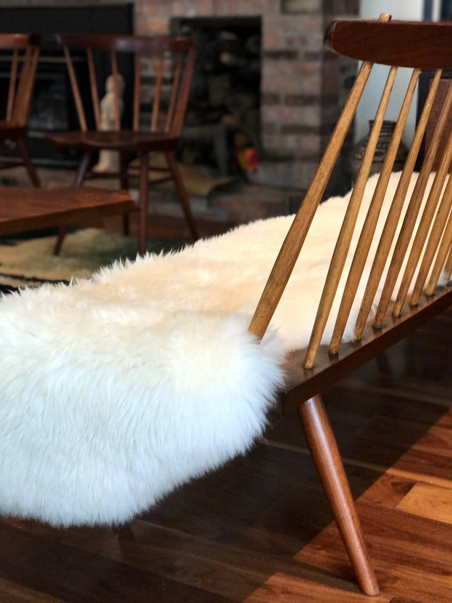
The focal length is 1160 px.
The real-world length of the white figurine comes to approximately 1 foot.
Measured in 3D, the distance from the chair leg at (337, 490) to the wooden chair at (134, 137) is 5 feet.
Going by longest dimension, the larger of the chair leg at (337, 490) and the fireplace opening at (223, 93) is the fireplace opening.
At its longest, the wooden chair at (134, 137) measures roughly 2 feet.
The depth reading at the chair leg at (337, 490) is 6 feet.
